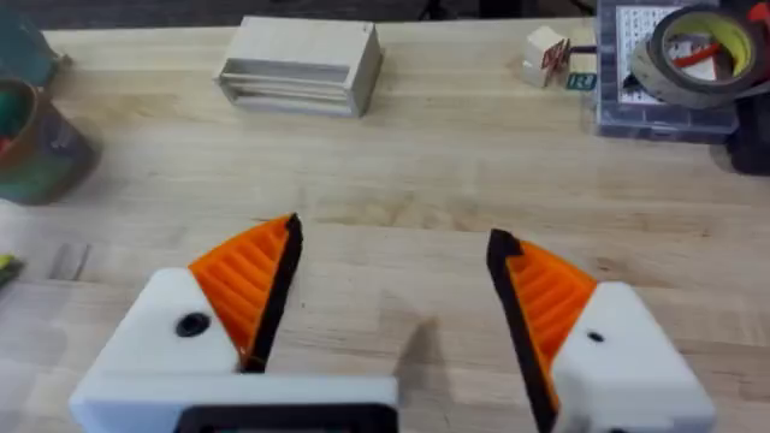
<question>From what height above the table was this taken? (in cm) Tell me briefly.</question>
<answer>It's 43.1 cm up.</answer>
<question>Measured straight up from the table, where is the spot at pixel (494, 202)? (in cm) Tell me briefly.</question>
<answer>Its height is 0.0 cm.</answer>
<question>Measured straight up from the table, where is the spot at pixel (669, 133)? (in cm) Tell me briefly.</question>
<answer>It's 1.9 cm up.</answer>
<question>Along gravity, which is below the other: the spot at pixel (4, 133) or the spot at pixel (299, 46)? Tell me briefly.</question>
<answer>It's the spot at pixel (299, 46).</answer>
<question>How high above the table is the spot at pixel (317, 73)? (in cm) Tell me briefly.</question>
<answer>Its height is 3.8 cm.</answer>
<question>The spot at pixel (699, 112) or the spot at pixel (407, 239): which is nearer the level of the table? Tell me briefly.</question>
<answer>The spot at pixel (407, 239) is lower.</answer>
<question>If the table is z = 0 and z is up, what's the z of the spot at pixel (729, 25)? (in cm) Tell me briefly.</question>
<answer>It's 7.0 cm up.</answer>
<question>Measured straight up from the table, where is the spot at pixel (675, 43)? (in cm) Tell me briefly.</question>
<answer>It's 3.7 cm up.</answer>
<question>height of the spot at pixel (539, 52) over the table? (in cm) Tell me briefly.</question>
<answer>It's 5.3 cm up.</answer>
